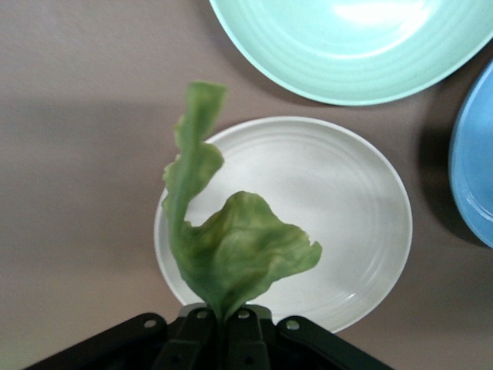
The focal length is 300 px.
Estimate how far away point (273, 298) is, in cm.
26.5
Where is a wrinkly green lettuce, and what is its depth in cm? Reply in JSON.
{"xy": [229, 257], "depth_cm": 11.9}
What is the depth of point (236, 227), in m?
0.121
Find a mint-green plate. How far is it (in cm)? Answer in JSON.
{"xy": [334, 52], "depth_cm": 19.7}
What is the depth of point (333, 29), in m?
0.194
